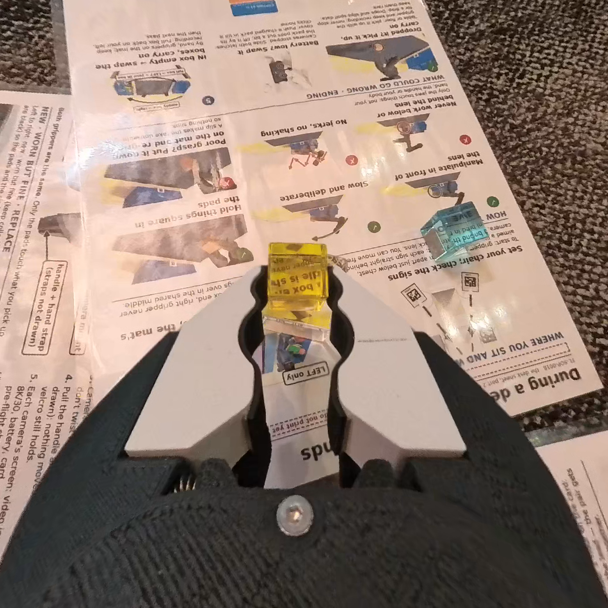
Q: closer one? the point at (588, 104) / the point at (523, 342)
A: The point at (523, 342).
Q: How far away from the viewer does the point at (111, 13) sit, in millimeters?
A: 232 mm.
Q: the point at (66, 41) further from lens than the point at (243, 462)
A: Yep.
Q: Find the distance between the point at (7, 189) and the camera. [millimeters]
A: 192 mm.
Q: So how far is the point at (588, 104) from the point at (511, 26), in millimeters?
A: 93 mm.
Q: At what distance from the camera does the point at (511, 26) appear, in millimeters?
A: 265 mm.
